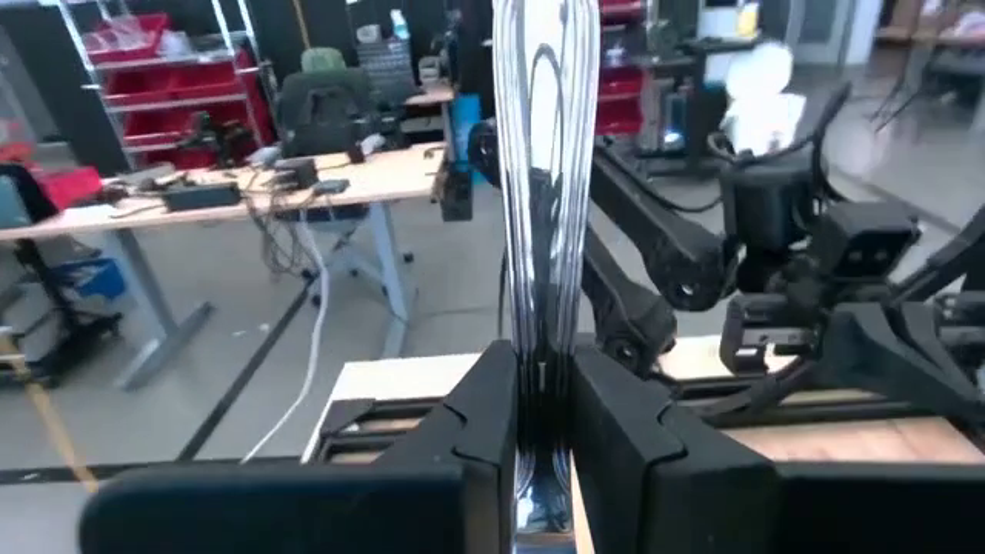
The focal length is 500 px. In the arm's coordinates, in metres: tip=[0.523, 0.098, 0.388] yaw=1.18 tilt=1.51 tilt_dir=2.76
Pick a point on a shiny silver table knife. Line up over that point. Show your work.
Shiny silver table knife: at (542, 183)
Spot straight below the gripper: (542, 368)
Gap right in the image ≈ 0.003 m
Gap up in the image ≈ -0.003 m
Image right, in the arm's axes = (cos(yaw), sin(yaw)) = (cos(1.18), sin(1.18)) = (0.381, 0.925)
Image up, in the arm's axes = (-sin(yaw), cos(yaw)) = (-0.925, 0.381)
Move = gap right * image right + gap up * image up = 0.003 * (0.381, 0.925) + (-0.003) * (-0.925, 0.381) = (0.004, 0.002) m
Goal = tip + move = (0.523, 0.098) + (0.004, 0.002) = (0.527, 0.100) m
Length of the move = sqrt(0.004^2 + 0.002^2) = 0.004 m
Lined up before the move (within 0.02 m)? 0.004 < 0.02, so yes
